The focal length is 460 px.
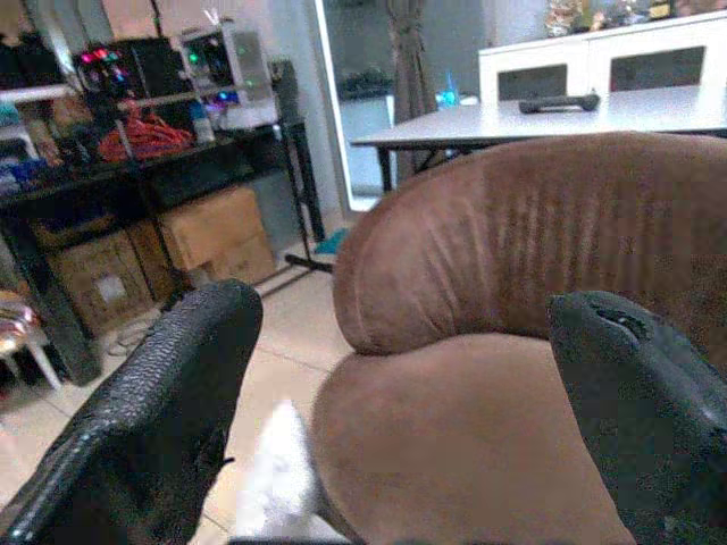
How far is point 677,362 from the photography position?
0.218 ft

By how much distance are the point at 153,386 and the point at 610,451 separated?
0.073 meters

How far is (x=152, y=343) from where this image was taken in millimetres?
71

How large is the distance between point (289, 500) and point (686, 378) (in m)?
0.695

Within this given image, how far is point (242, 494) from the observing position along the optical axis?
0.754m

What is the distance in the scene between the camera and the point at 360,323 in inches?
34.46

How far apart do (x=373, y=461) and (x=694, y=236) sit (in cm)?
58.6

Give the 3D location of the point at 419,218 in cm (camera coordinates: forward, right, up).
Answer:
(89.3, 10.1, 10.5)

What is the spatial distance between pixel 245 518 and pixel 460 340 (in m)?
0.495

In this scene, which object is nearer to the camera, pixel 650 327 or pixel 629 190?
pixel 650 327

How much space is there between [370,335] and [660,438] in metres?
0.826

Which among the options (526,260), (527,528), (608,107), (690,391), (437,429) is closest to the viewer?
(690,391)

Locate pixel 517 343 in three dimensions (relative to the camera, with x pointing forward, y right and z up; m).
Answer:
(0.886, 0.288, -0.136)

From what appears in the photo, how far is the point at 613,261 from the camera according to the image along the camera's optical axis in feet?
2.542

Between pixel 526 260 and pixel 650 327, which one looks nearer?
pixel 650 327

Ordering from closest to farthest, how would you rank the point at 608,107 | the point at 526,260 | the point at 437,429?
the point at 437,429 → the point at 526,260 → the point at 608,107

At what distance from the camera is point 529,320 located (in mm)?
887

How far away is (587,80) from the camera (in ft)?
4.690

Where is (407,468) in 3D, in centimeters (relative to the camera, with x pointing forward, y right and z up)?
(63.3, 5.5, -26.8)

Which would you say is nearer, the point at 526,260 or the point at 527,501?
the point at 527,501

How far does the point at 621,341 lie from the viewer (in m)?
0.073

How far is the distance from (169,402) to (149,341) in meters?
0.015

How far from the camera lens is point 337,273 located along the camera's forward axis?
2.915 feet
